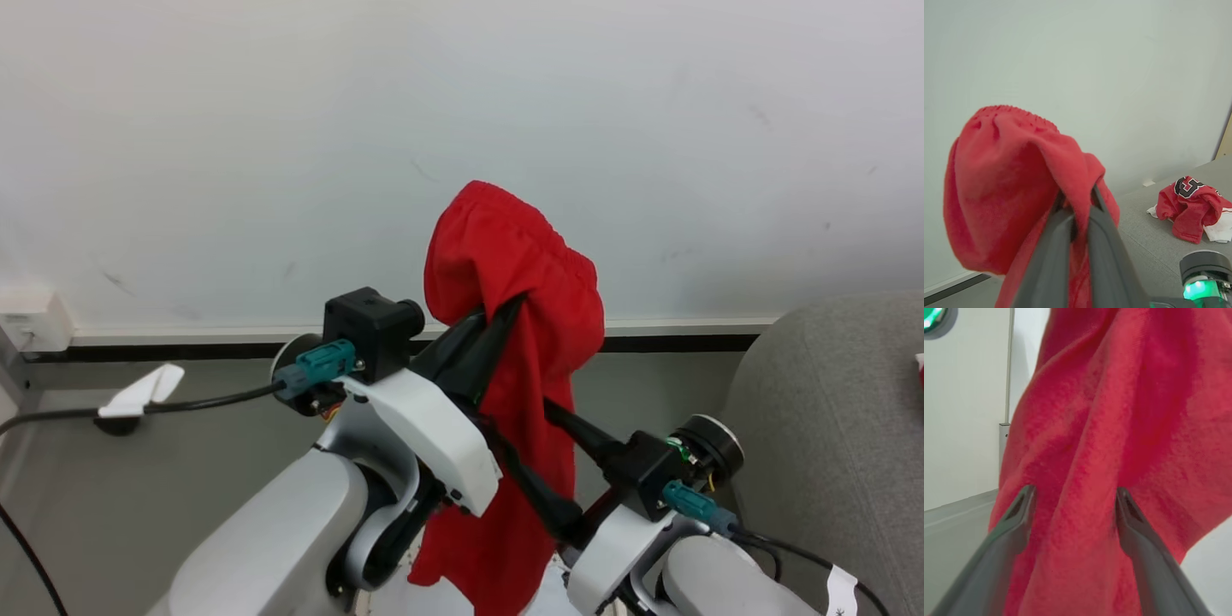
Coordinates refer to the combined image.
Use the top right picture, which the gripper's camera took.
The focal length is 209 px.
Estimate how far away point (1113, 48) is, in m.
0.73
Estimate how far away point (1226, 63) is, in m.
1.24
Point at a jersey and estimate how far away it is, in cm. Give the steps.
Location: (1195, 207)
Opposite edges: (1165, 187), (1229, 241)
Apparent size = √((1229 - 1165)² + (241 - 187)²) = 84 px
True size ≈ 19.5 cm
Distance from the camera = focal length · true size / apparent size = 209 · 19.5 / 84 = 48.5 cm
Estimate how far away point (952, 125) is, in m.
0.53
